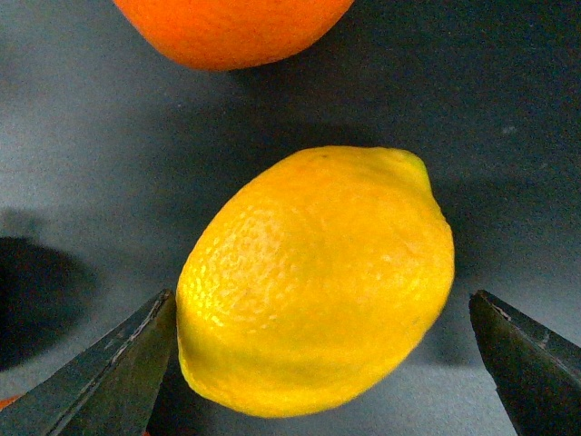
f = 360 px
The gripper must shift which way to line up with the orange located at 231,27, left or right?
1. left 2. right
1
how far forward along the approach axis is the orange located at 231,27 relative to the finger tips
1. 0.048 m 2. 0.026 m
2
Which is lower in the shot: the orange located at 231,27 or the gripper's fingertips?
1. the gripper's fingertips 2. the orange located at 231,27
1
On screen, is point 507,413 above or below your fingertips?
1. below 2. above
1
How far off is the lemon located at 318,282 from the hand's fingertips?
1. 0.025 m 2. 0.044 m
1
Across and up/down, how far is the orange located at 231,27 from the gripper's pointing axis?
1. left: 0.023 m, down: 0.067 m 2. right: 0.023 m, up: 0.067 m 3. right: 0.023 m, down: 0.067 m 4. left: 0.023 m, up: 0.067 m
4
